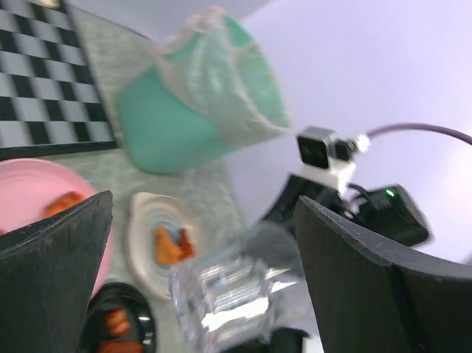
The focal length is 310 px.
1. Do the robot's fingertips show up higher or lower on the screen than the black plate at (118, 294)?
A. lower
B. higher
B
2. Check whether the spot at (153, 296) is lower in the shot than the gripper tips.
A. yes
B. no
A
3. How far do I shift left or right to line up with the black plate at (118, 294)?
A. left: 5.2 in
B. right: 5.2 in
A
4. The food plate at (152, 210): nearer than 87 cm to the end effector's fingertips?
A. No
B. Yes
B
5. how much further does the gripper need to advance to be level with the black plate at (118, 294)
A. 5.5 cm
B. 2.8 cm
A
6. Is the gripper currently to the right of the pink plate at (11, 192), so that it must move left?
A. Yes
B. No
A
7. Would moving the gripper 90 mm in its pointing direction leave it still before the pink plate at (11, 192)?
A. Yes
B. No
A
